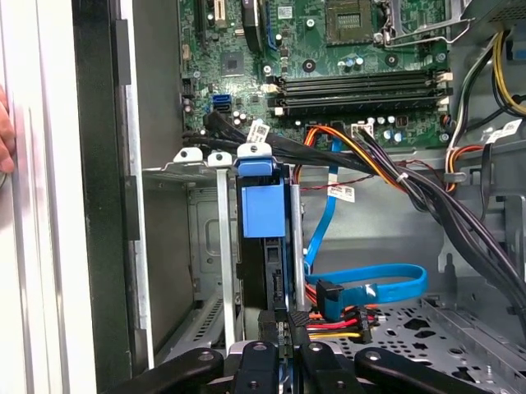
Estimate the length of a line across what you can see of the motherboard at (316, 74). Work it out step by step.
Actual span ~ 24.0 cm
Edges: (182, 74), (449, 74)
Span in the image = 449 - 182 = 267 px
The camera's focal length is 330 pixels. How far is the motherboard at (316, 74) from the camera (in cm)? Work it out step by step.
Depth = focal length * actual span / span in the image = 330 * 24.0 / 267 = 29.7 cm
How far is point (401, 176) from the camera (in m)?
0.24
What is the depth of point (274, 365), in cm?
9.6
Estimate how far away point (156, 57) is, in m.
0.24
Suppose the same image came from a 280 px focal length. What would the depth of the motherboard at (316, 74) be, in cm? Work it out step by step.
Depth = focal length * actual span / span in the image = 280 * 24.0 / 267 = 25.2 cm
